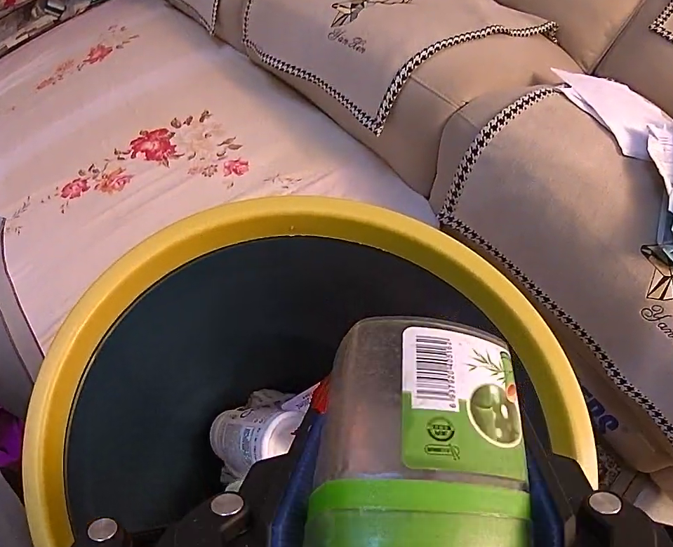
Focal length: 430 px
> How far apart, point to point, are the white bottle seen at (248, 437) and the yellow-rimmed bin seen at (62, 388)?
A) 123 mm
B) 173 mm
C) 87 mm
A
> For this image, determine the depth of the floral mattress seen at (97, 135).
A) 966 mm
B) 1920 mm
A
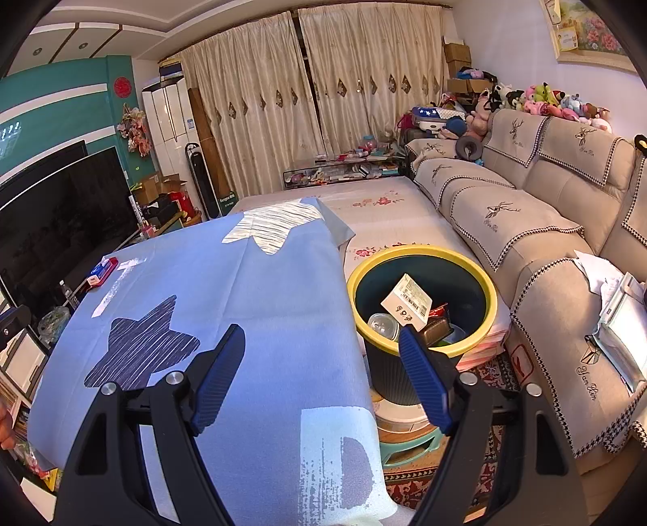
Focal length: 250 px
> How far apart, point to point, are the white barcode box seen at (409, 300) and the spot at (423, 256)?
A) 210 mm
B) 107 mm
B
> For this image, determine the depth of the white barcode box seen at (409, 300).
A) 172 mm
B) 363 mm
B
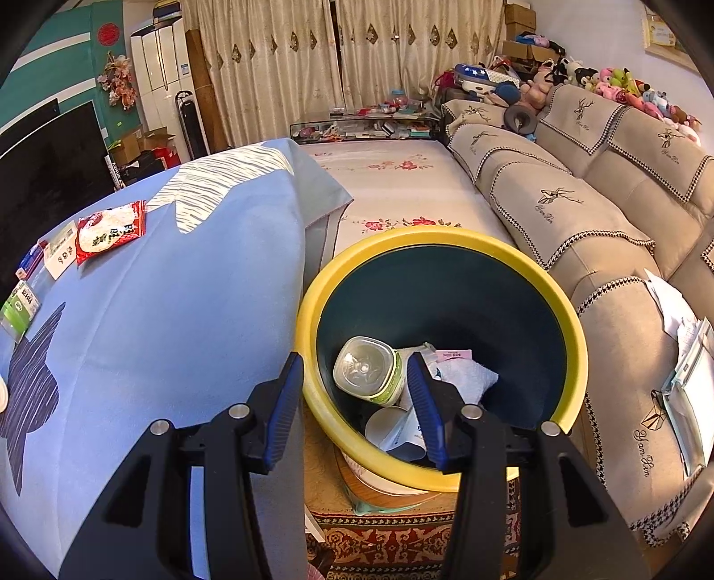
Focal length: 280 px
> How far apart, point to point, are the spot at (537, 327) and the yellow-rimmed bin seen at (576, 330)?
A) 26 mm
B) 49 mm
B
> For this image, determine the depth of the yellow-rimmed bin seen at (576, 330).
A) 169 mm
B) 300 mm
A
